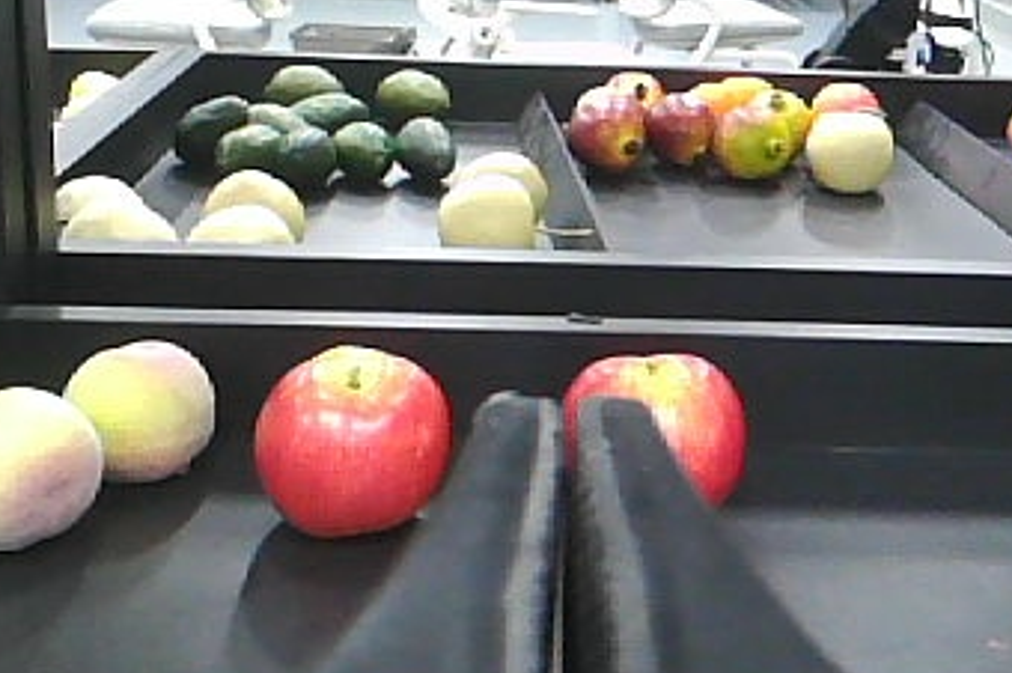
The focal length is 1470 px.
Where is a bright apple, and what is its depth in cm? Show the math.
Position in the image: (355, 421)
Edge pixels: (254, 440), (450, 440)
Apparent size = 450 - 254 = 196 px
Real size ≈ 9.7 cm
Depth = focal length · real size / apparent size = 1470 · 9.7 / 196 = 72.7 cm
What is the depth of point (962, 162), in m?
1.444
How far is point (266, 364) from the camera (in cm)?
84.4
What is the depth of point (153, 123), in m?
1.385
